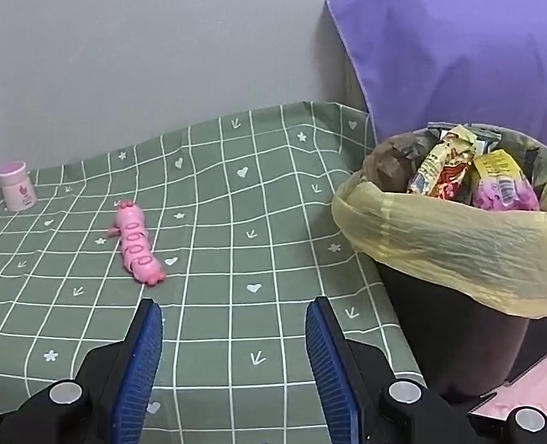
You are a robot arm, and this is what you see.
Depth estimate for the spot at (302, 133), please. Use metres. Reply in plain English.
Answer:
Looking through the camera, the spot at (302, 133) is about 0.623 m away.
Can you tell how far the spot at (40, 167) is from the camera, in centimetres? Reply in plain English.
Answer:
The estimated depth of the spot at (40, 167) from the camera is 67.4 cm.
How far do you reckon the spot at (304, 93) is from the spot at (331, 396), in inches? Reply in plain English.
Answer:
Measured in 3D, the distance from the spot at (304, 93) to the spot at (331, 396) is 23.8 in.
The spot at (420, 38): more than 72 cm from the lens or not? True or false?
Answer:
False.
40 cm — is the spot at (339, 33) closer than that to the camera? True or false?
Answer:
False.
